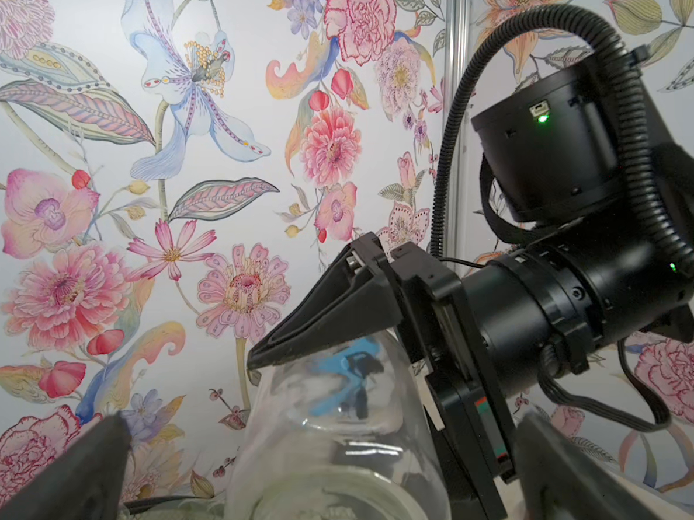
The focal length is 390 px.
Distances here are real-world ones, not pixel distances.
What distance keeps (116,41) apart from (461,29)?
643mm

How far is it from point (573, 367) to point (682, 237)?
2.61 inches

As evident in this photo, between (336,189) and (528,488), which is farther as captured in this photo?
(336,189)

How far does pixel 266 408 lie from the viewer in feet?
0.535

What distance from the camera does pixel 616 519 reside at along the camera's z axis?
7.3 centimetres

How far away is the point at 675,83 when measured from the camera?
0.571m

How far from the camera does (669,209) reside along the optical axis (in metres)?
0.170

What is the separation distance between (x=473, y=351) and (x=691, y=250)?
0.304 ft

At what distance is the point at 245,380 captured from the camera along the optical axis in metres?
0.606

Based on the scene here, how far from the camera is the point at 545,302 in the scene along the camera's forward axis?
0.176m

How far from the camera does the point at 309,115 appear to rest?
23.38 inches

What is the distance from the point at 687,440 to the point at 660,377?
3.48 inches

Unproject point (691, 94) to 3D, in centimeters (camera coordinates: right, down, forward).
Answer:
(48.1, -22.0, 56.2)

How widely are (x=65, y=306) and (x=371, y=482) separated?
1.423 feet

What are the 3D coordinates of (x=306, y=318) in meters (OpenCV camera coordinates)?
(-0.020, 0.025, 0.187)

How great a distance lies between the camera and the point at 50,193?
39.3 cm

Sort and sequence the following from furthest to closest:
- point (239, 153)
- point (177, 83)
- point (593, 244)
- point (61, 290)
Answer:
point (239, 153) → point (177, 83) → point (61, 290) → point (593, 244)

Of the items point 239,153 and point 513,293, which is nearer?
point 513,293

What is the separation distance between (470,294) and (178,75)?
0.440 m

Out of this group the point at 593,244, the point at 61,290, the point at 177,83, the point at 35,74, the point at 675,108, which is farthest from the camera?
the point at 675,108

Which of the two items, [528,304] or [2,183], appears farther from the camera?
[2,183]

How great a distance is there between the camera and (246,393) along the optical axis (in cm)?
61.3

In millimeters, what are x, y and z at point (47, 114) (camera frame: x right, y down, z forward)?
(-312, -141, 376)
